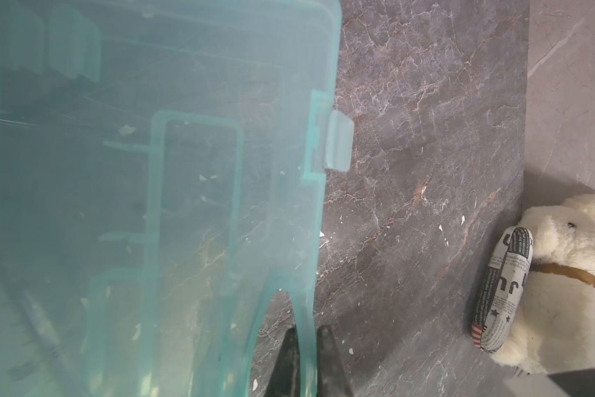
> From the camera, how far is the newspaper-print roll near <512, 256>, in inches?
12.0
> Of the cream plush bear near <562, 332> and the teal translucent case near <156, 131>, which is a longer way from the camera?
cream plush bear
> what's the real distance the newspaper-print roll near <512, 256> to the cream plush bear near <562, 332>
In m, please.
0.102
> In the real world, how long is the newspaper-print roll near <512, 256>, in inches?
6.1
